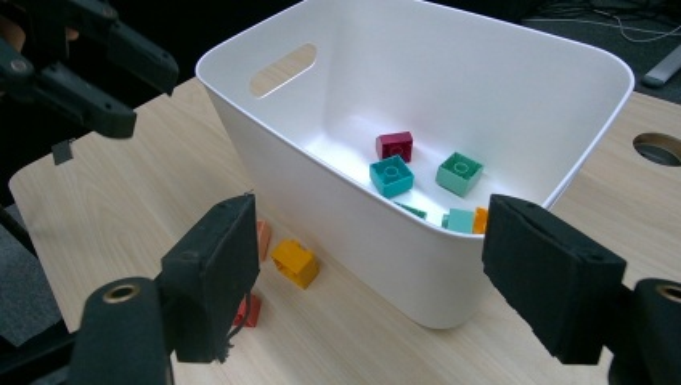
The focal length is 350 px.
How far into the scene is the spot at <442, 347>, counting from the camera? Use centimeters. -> It's about 25.6 cm away.
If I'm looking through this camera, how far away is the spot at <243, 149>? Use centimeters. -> It's about 28.1 cm away.
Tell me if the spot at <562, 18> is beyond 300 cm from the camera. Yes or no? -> no
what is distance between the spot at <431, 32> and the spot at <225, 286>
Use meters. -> It's about 0.290 m.
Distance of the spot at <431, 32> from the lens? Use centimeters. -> The spot at <431, 32> sits about 29.7 cm away.
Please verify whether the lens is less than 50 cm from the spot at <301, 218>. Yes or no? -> yes
